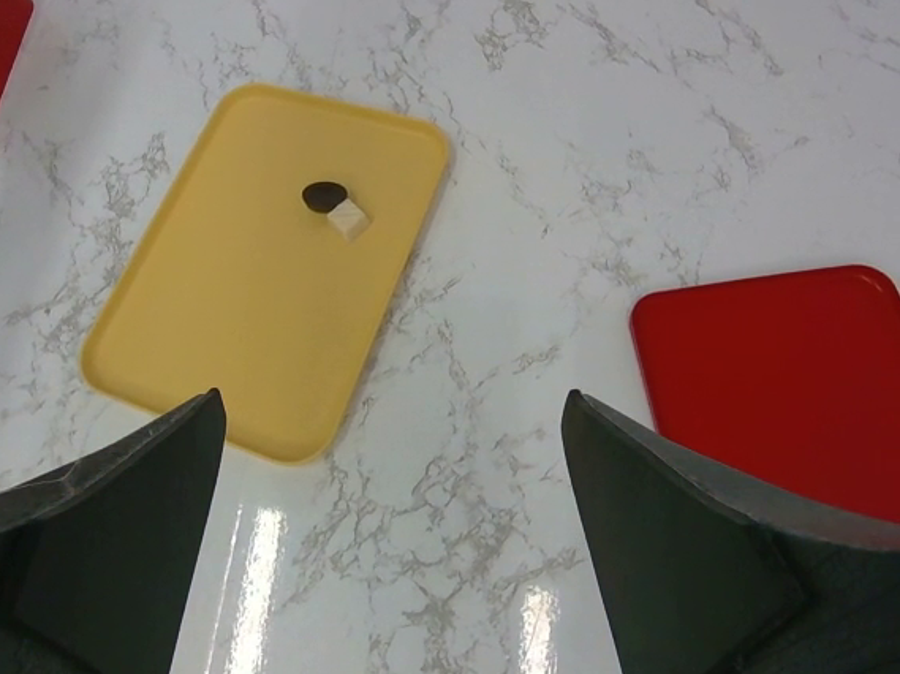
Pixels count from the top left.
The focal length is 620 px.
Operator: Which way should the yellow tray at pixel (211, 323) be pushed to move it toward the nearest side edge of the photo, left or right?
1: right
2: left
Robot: 2
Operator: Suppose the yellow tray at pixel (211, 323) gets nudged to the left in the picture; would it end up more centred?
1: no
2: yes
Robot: 1
